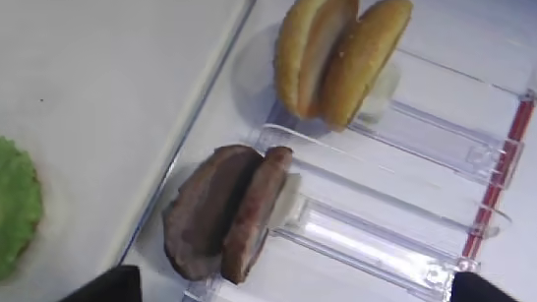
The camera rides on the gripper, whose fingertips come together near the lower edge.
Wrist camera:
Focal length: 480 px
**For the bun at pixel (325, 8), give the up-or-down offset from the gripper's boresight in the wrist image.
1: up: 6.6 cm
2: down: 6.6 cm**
1

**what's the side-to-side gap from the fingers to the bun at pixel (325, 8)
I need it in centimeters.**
Right: 1.5 cm

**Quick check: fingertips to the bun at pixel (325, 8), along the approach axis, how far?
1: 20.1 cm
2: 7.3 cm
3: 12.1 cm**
1

